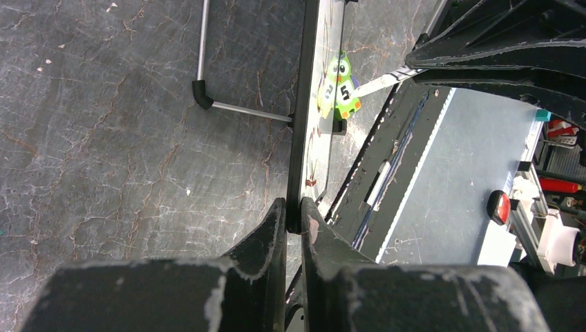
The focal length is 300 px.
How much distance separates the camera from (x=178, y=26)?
24.5cm

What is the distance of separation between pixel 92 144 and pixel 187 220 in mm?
96

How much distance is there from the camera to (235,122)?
0.283m

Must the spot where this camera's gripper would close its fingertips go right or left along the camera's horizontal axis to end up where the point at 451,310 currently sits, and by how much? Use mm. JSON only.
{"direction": "right", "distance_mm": 18}

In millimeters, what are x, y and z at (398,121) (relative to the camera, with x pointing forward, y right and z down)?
(438, 148, -67)

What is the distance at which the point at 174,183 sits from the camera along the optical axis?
25.3 centimetres

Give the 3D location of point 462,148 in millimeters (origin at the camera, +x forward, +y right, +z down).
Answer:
(564, 313, -36)

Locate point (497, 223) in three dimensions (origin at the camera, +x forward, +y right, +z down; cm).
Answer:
(67.3, 45.6, 12.9)

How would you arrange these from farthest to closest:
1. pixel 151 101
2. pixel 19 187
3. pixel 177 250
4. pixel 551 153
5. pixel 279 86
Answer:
pixel 551 153, pixel 279 86, pixel 177 250, pixel 151 101, pixel 19 187

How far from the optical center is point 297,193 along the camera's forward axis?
0.126 metres

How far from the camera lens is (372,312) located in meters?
0.031

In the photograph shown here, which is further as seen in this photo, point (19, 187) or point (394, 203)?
point (394, 203)

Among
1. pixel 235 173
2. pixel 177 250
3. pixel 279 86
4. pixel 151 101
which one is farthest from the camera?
pixel 279 86

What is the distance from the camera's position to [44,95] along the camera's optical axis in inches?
7.79

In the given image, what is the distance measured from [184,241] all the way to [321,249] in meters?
0.213

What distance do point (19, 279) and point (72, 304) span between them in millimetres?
240

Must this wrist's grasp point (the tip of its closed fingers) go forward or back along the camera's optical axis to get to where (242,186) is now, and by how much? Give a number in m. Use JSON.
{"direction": "forward", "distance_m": 0.144}

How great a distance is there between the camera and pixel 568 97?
0.169m

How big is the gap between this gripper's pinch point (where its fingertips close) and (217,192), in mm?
148

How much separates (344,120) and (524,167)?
687 mm

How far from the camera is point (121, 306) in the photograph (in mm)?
32

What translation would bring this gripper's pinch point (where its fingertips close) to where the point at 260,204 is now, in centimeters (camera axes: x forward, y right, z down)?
(15.8, -3.6, 2.0)

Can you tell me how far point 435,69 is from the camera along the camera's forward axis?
0.211 m

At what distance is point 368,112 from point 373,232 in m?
0.166

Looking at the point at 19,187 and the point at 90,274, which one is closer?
the point at 90,274

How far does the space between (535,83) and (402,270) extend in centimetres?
20.7

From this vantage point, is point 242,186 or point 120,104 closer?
point 120,104
